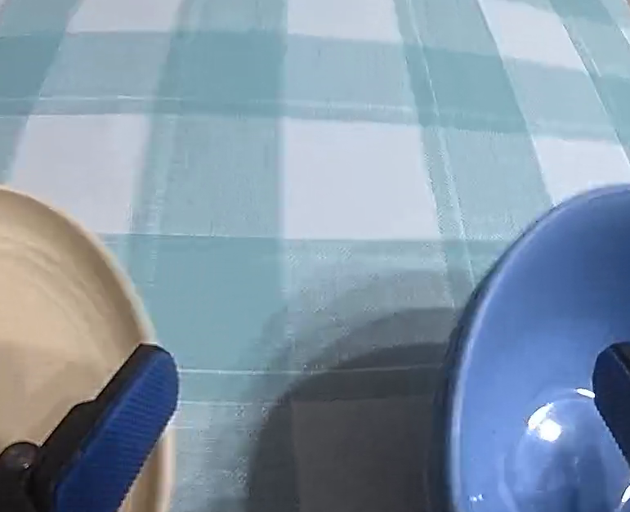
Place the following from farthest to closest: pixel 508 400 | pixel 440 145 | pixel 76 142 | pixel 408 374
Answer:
pixel 440 145
pixel 76 142
pixel 408 374
pixel 508 400

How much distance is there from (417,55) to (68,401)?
27.9 cm

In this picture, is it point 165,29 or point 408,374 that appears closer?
point 408,374

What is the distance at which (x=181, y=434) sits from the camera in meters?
0.189

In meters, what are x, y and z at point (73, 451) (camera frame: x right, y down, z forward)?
(-0.043, 0.034, 0.076)

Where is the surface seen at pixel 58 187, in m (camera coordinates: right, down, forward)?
(-0.132, -0.031, 0.230)

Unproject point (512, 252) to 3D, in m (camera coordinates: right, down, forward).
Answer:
(0.052, 0.000, 0.124)

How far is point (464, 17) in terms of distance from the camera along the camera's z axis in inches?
12.96

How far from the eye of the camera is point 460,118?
280 millimetres

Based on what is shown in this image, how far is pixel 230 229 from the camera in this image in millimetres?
232

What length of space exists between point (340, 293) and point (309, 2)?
0.691 ft

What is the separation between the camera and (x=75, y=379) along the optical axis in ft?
0.585

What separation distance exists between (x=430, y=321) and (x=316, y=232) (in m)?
0.067

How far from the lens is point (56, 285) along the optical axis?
0.621ft

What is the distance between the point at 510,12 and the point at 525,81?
0.083m

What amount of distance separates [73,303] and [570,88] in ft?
1.097

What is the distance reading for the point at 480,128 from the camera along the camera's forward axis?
279 millimetres

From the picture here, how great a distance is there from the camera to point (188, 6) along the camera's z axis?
30.0 cm

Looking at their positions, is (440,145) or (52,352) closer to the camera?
(52,352)

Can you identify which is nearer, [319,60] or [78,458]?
[78,458]

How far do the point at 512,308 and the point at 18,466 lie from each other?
0.133 meters

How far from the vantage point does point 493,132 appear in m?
0.279

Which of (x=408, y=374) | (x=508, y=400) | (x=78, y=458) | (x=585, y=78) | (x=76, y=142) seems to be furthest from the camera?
(x=585, y=78)
